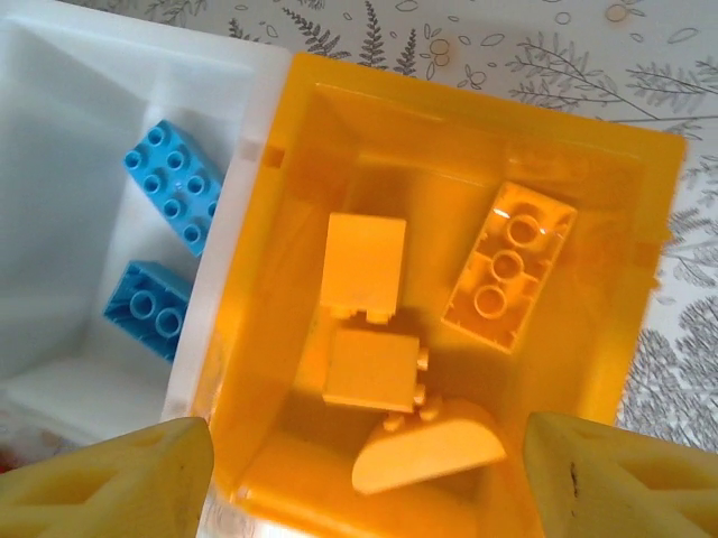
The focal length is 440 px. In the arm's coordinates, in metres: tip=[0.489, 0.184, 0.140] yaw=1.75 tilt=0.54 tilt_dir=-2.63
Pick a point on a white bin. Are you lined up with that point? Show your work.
White bin: pixel (67, 67)
Going straight down, the gripper lands at: (408, 367)
Gap right in the image ≈ -0.137 m
Gap up in the image ≈ 0.130 m
Image right, in the arm's axes = (cos(yaw), sin(yaw)) = (cos(1.75), sin(1.75)) = (-0.178, 0.984)
Image up, in the arm's axes = (-sin(yaw), cos(yaw)) = (-0.984, -0.178)
Move = gap right × image right + gap up × image up = -0.137 × (-0.178, 0.984) + 0.130 × (-0.984, -0.178) = (-0.104, -0.158) m
Goal = tip + move = (0.489, 0.184) + (-0.104, -0.158) = (0.385, 0.026) m
Distance to move = √((-0.104)² + (-0.158)²) = 0.189 m
Lined up (within 0.02 m)? 0.189 ≥ 0.02, so no
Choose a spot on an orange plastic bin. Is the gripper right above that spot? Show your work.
Orange plastic bin: pixel (628, 168)
Going straight down, the gripper lands at: (408, 367)
Gap right in the image ≈ 0.071 m
Gap up in the image ≈ 0.065 m
Image right, in the arm's axes = (cos(yaw), sin(yaw)) = (cos(1.75), sin(1.75)) = (-0.178, 0.984)
Image up, in the arm's axes = (-sin(yaw), cos(yaw)) = (-0.984, -0.178)
Move = gap right × image right + gap up × image up = 0.071 × (-0.178, 0.984) + 0.065 × (-0.984, -0.178) = (-0.077, 0.058) m
Goal = tip + move = (0.489, 0.184) + (-0.077, 0.058) = (0.412, 0.242) m
Distance to move = √((-0.077)² + 0.058²) = 0.096 m
Lined up (within 0.02 m)? 0.096 ≥ 0.02, so no
